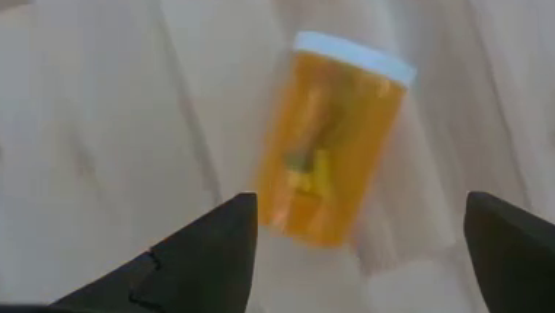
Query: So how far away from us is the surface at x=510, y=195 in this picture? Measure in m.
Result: 0.197 meters
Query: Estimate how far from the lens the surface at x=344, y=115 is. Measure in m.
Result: 0.171 meters
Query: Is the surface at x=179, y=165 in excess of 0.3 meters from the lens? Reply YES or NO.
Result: NO
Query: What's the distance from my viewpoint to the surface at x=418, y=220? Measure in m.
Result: 0.197 meters
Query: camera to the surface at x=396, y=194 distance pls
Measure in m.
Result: 0.196 meters
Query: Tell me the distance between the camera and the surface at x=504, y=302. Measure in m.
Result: 0.084 meters
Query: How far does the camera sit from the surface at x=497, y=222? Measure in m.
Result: 0.085 meters
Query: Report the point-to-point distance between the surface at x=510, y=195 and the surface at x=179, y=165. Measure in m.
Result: 0.141 meters
